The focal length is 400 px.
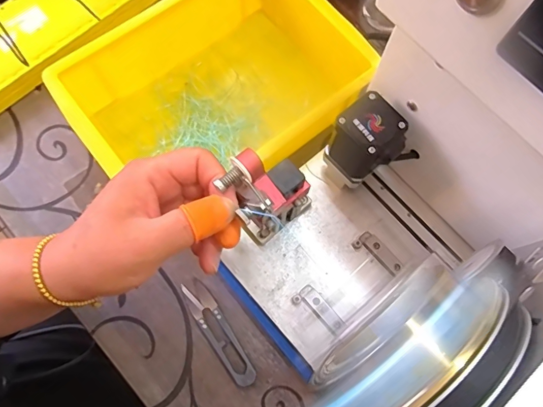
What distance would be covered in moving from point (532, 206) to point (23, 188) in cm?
43.2

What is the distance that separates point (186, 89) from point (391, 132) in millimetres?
230

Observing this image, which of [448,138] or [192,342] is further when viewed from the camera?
[192,342]

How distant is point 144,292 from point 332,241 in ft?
0.577

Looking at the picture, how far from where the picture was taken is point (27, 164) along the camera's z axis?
15.75 inches

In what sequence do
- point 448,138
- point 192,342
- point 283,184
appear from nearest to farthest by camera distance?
point 283,184 → point 448,138 → point 192,342

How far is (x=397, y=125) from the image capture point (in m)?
0.295

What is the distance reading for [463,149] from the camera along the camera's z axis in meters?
0.292

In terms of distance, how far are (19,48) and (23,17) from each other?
3.9cm

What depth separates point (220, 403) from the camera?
13.34 inches

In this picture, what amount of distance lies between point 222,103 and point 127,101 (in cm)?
9.8

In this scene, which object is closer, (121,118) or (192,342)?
(192,342)

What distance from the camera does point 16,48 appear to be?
1.351 ft

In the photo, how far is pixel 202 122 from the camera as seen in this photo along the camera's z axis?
0.397 m

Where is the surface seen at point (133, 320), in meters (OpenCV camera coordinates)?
(-0.122, 0.104, 0.358)

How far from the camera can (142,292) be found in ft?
1.199

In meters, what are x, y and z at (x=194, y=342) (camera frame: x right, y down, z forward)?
(-0.067, 0.122, 0.352)

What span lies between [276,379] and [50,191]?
275 millimetres

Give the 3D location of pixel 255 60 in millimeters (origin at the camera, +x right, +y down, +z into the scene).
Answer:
(-17, -154, 435)

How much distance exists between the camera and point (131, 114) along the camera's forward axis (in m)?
0.417

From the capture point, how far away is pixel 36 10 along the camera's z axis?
0.425 metres

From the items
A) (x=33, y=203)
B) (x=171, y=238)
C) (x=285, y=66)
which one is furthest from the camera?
(x=285, y=66)

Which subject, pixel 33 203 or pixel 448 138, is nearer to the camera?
pixel 448 138
